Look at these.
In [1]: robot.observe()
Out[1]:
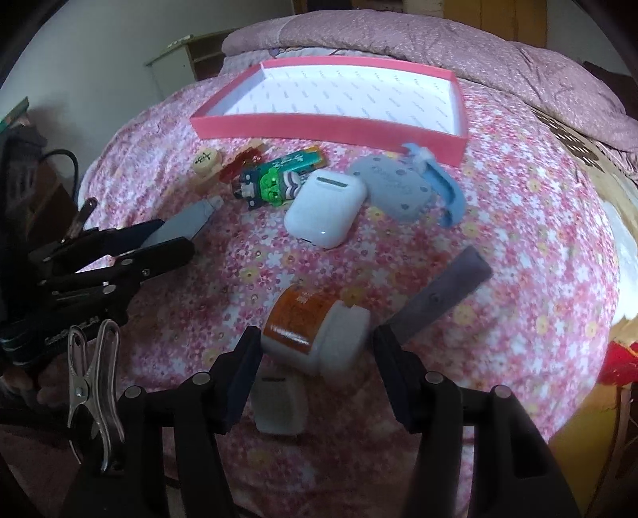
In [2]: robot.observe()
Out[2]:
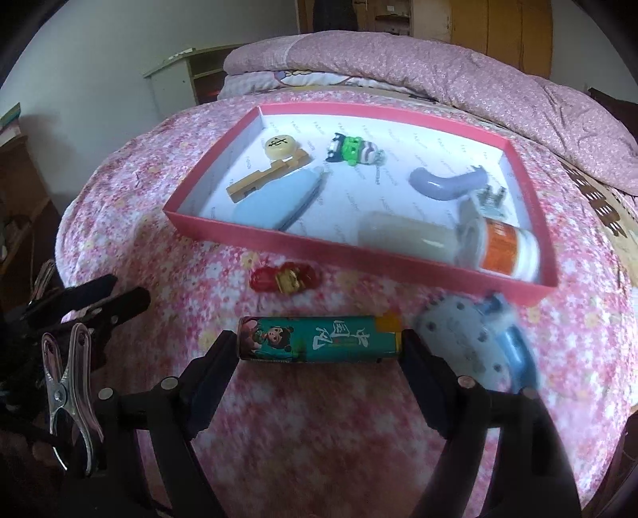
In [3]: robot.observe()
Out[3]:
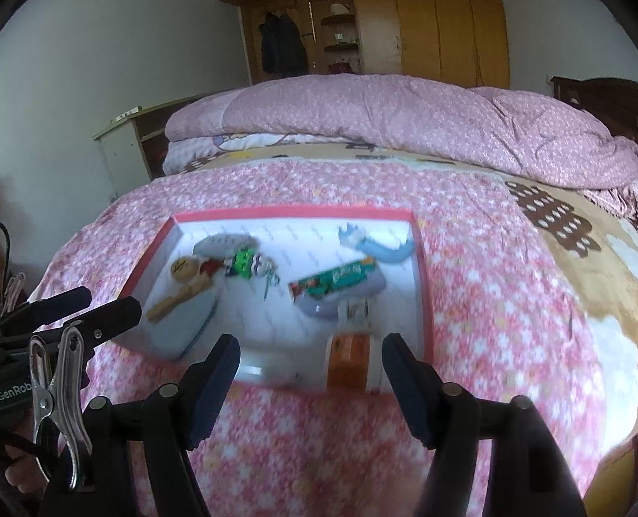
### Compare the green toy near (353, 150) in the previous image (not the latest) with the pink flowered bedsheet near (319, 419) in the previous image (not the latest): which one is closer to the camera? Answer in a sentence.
The green toy near (353, 150) in the previous image (not the latest) and the pink flowered bedsheet near (319, 419) in the previous image (not the latest) differ in depth, and the closer of them is the pink flowered bedsheet.

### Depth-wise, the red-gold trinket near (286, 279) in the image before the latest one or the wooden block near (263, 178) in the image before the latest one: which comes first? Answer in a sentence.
Out of the red-gold trinket near (286, 279) in the image before the latest one and the wooden block near (263, 178) in the image before the latest one, closest to the camera is the red-gold trinket.

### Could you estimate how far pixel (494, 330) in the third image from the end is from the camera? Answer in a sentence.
Pixel (494, 330) in the third image from the end appears at a camera distance of 117 mm.

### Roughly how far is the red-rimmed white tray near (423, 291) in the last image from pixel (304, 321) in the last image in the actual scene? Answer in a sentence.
Taking depth into account, the red-rimmed white tray near (423, 291) in the last image and pixel (304, 321) in the last image are 97 mm apart.

